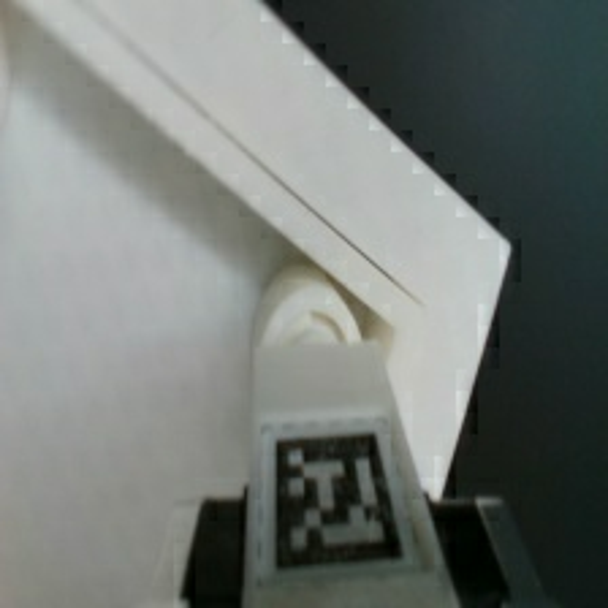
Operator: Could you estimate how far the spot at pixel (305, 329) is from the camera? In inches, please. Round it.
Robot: 5 in.
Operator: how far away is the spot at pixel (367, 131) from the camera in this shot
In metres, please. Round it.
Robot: 0.12 m.
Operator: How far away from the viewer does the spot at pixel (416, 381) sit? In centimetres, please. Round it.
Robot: 13 cm.
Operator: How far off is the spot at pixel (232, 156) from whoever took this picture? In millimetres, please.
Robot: 114 mm.
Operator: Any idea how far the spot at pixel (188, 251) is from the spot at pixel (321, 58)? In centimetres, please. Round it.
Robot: 6 cm.
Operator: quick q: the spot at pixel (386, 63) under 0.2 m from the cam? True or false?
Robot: True.
